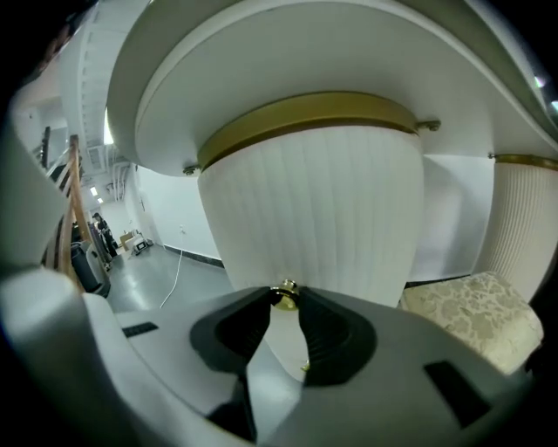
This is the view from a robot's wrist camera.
distance from camera to pixel (x=175, y=302) (m)? That's 0.76 m.
distance from camera to pixel (x=195, y=231) (m)? That's 1.19 m.
distance from camera to pixel (x=173, y=312) (m)? That's 0.63 m.
distance from camera to pixel (x=196, y=272) (m)? That's 1.12 m.
distance from camera to pixel (x=217, y=295) (m)? That's 0.83 m.
distance from camera to pixel (x=160, y=223) (m)? That's 1.64 m.
I want to know how far pixel (x=177, y=220) is from the camera. In m, please. About 1.32 m from the camera.
Between pixel (x=195, y=231) and pixel (x=173, y=312), what's the distance (m)? Looks like 0.77 m.
